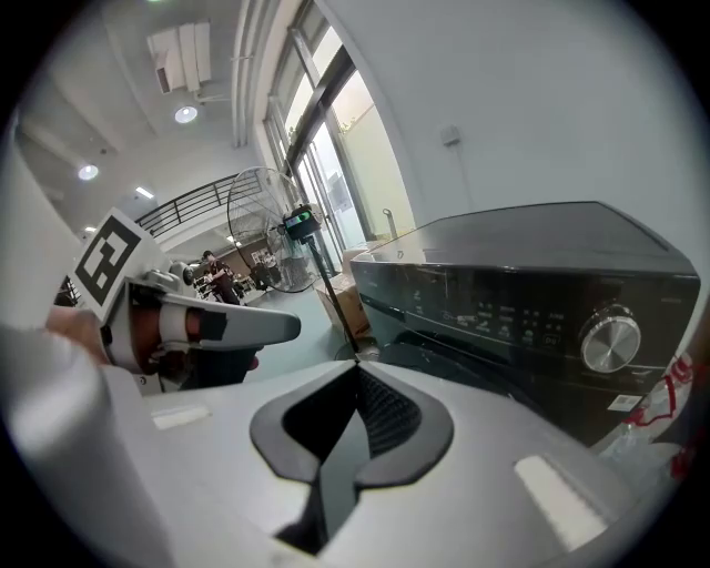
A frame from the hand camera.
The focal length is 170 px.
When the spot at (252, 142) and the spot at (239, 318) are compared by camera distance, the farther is the spot at (252, 142).
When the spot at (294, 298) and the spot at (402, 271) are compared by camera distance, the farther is the spot at (294, 298).
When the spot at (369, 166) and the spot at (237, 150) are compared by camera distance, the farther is the spot at (237, 150).
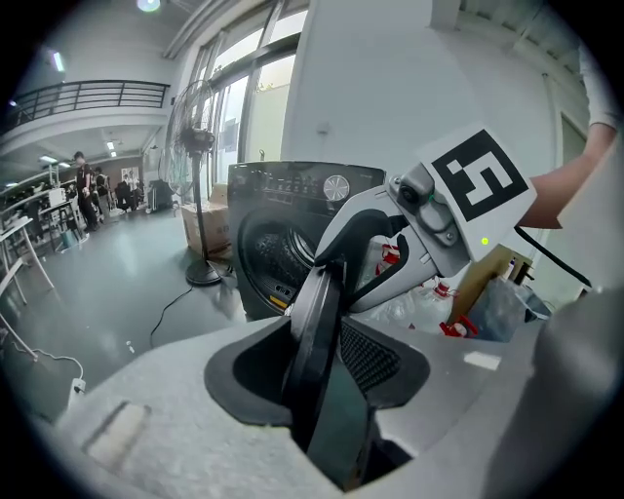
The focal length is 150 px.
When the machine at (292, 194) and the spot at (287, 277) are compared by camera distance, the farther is the spot at (287, 277).
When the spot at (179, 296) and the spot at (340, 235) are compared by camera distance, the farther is the spot at (179, 296).
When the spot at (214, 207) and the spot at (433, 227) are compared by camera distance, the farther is the spot at (214, 207).
